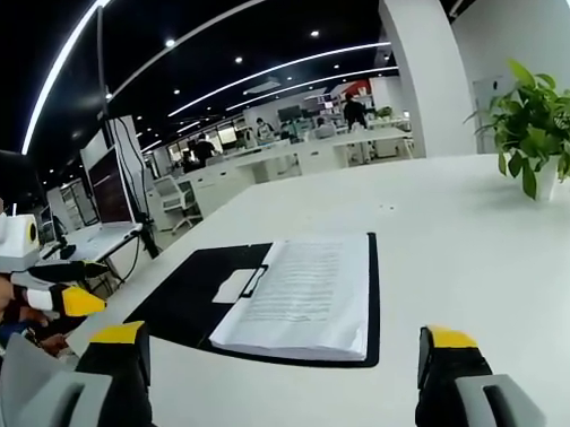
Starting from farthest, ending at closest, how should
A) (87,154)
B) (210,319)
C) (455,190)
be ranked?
(87,154) → (455,190) → (210,319)

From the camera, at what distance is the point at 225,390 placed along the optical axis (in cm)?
22.4

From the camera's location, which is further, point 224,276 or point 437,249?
point 224,276

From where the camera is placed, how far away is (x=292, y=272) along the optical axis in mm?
415

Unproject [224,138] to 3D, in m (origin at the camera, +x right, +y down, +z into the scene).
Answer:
(-1.545, -1.954, 5.810)

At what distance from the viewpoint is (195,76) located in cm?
406.1

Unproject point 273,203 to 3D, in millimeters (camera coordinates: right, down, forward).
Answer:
(-44, -36, 897)

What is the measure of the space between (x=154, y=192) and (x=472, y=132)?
14.610ft

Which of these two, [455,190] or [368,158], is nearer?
[455,190]

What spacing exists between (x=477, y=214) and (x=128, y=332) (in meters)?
0.63

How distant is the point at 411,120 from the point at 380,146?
205.1cm

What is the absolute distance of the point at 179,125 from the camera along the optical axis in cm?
540.6

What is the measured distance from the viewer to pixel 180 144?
5506mm

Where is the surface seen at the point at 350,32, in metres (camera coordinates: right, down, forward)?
(1.366, -3.810, 3.784)

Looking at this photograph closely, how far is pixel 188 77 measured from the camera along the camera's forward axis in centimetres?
399.0

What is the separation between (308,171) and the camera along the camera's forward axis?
2.58 m

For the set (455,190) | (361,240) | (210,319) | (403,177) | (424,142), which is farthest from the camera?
(424,142)

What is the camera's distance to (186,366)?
0.878 ft

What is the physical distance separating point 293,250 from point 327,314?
8.30 inches

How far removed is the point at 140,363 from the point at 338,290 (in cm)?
30.9

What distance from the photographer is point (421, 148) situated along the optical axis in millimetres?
2504

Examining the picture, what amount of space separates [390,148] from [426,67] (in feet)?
8.89

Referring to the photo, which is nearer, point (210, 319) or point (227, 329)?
point (227, 329)
